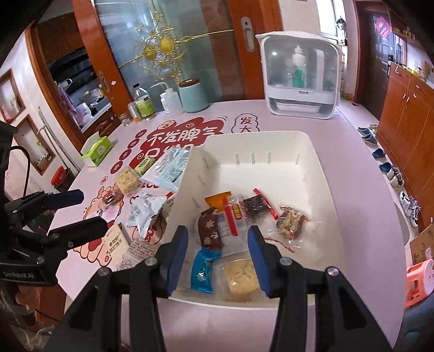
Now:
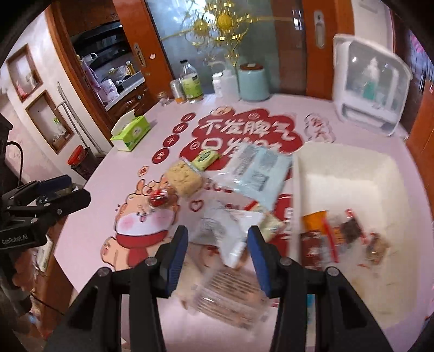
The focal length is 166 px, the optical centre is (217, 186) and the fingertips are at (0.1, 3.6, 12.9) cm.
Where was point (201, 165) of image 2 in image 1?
[140, 170]
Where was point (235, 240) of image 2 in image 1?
[147, 218]
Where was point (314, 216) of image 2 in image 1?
[216, 197]
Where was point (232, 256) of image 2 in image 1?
[144, 229]
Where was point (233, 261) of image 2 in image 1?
[145, 233]
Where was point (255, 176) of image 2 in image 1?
[172, 172]
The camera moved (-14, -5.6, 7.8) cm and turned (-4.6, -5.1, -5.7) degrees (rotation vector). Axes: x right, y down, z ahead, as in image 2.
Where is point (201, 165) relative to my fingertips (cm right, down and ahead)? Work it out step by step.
Match in image 1: (140, 170)
Lens distortion: too large to triangulate
Estimated depth ≈ 37.9 cm
Right of the camera = (x - centre x) * depth / focal length = (201 - 217) * 37.9 / 166 = -3.7 cm
Down from the camera = (y - centre y) * depth / focal length = (165 - 186) * 37.9 / 166 = -4.8 cm
Offset = (right, down, depth) - fingertips = (-3.7, -4.8, 37.9) - (0.1, 3.6, 12.9) = (-3.8, -8.4, 25.0) cm
Between the fingers? no
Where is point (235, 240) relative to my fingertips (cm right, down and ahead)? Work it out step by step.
Match in image 1: (147, 218)
Lens distortion: too large to triangulate
Estimated depth ≈ 23.1 cm
Right of the camera ≈ 2.6 cm
Down from the camera ≈ 7.9 cm
Offset = (right, down, depth) - fingertips = (2.6, 7.9, 23.1) - (0.1, 3.6, 12.9) = (2.5, 4.3, 10.2) cm
Between the fingers? no
